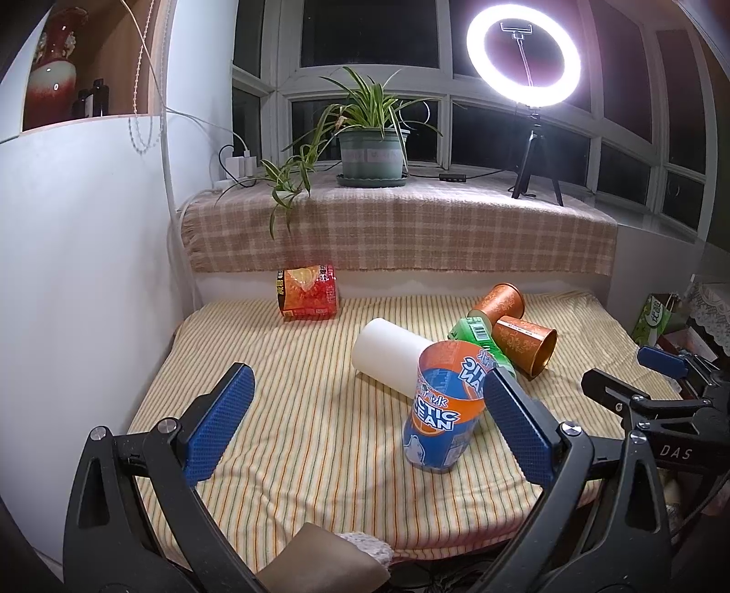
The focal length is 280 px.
Input: Checking: how far is the point at (x=393, y=361) from my camera right now? A rough figure will do.
Output: It's about 30 centimetres away.
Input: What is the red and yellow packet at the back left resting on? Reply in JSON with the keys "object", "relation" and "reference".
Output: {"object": "red and yellow packet", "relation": "on", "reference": "striped cloth"}
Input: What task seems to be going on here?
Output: A gripper seems to be about to pick up or sort the cups and containers lying on a striped cloth.
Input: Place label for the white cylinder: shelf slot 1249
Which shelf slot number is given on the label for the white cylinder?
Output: The label gives shelf slot 1249.
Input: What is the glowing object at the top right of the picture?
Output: It is a ring light on a small tripod.
